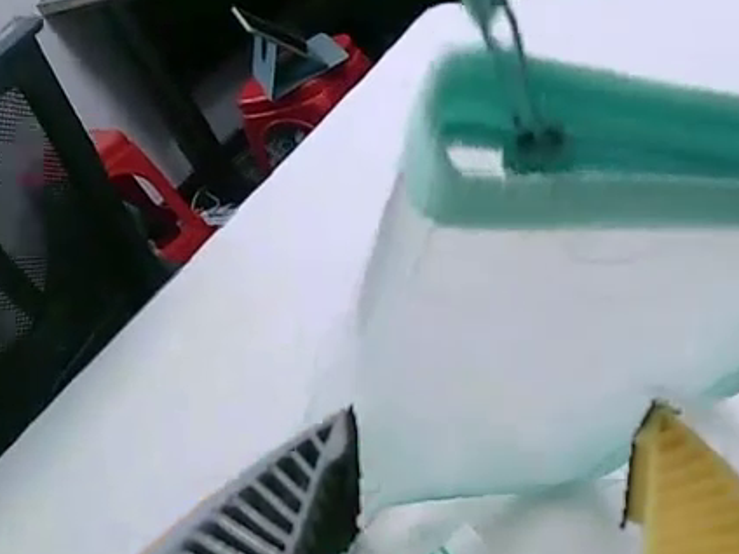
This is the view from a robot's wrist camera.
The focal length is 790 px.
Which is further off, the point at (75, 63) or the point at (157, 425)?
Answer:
the point at (75, 63)
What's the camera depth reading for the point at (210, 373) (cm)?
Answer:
47.8 cm
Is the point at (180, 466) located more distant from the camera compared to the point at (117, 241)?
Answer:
no
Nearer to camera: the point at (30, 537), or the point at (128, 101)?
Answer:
the point at (30, 537)
